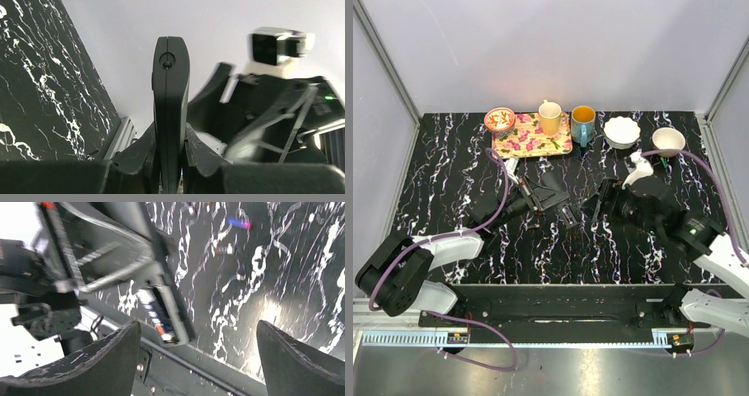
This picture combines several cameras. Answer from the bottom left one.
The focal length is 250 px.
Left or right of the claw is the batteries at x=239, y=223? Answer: Right.
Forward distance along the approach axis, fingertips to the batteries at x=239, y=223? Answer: Approx. 0.283 meters.
